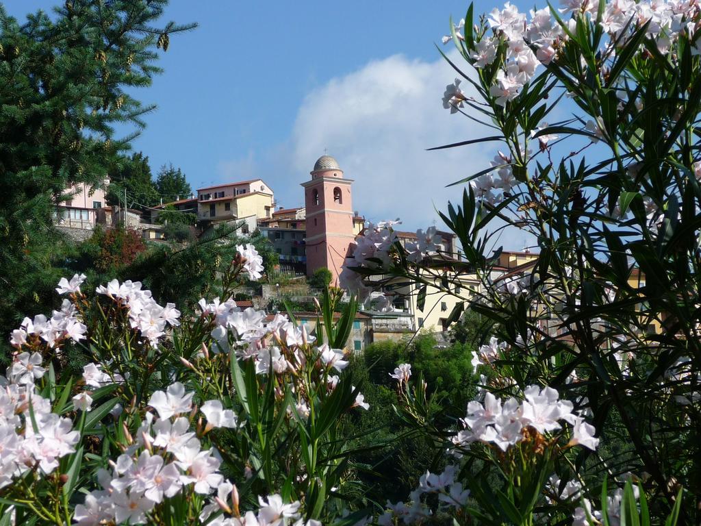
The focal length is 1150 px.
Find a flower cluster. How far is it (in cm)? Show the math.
Pixel: (521, 418)
Opposite edges: (463, 421), (590, 424)
Span in the image = √((590 − 463)² + (424 − 421)²) = 127 px
Actual span ≈ 17.2 cm
Depth = focal length × actual span ÷ span in the image = 1150 × 17.2 ÷ 127 = 155.7 cm
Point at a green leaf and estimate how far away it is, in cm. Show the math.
Pixel: (467, 142)
Opposite edges: (426, 149), (502, 137)
Span in the image = √((502 − 426)² + (149 − 137)²) = 77 px
Actual span ≈ 12.1 cm
Depth = focal length × actual span ÷ span in the image = 1150 × 12.1 ÷ 77 = 180.7 cm
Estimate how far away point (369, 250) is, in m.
1.815
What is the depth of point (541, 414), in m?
1.548
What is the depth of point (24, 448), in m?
1.527
